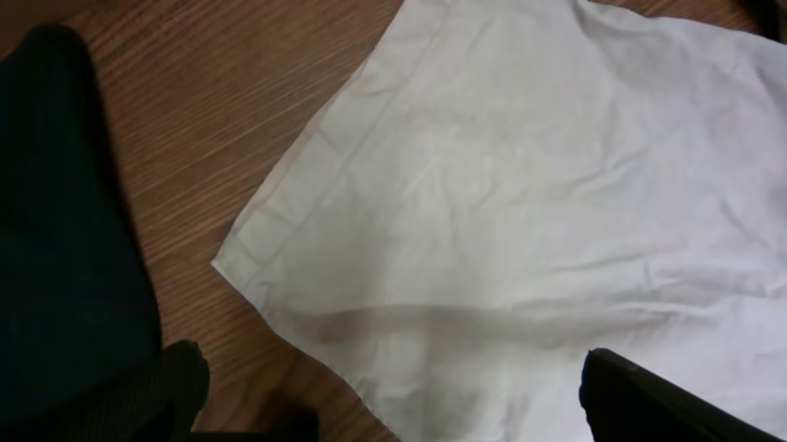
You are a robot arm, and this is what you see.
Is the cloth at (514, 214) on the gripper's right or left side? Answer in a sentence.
Measured against the claw, the cloth at (514, 214) lies right.
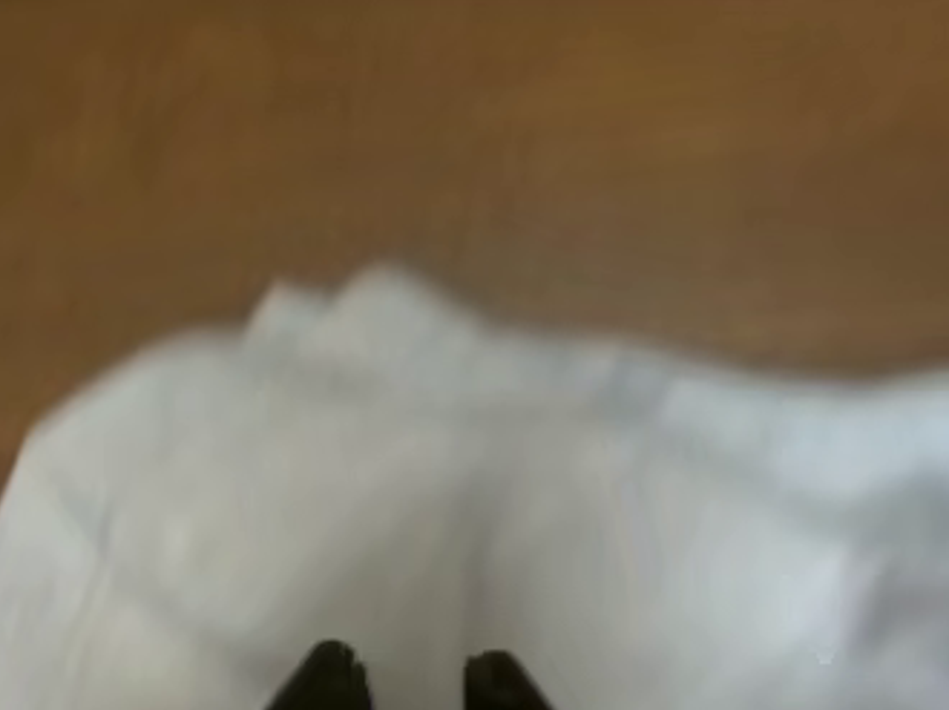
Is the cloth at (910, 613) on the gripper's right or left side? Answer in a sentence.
Measured against the claw, the cloth at (910, 613) lies right.
